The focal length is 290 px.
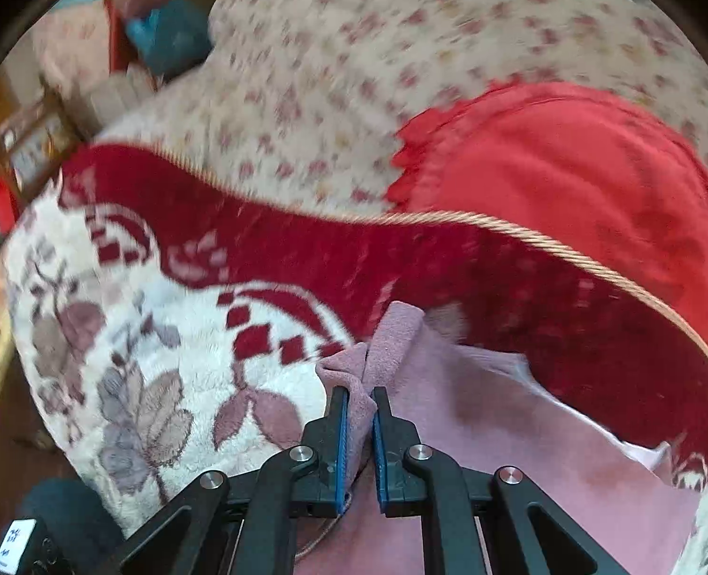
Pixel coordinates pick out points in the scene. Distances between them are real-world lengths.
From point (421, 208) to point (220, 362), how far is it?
0.666 ft

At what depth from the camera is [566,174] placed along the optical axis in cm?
15.8

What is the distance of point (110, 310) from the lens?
0.815 feet

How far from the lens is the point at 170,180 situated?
306mm

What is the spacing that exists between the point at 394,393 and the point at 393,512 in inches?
3.28

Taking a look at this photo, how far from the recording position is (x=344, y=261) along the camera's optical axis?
0.249 metres

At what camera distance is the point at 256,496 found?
0.179ft

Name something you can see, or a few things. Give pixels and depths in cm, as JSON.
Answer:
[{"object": "red cloth", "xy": [587, 185], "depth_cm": 15.0}, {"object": "beige flowered sheet", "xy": [327, 81], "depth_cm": 32.9}]

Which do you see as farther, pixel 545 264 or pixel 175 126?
pixel 175 126

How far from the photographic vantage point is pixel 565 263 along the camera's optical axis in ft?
0.493

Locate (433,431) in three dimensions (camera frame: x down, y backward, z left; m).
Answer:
(0.081, -0.147, -0.046)

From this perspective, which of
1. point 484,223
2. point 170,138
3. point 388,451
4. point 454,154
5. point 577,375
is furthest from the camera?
point 170,138

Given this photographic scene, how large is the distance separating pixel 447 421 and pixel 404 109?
1.049 ft

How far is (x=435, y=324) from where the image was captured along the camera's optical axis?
0.175 meters

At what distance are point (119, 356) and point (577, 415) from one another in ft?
1.270

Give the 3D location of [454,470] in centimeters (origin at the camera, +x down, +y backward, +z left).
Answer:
(4.8, -6.4, -2.7)

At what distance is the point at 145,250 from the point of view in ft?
0.953
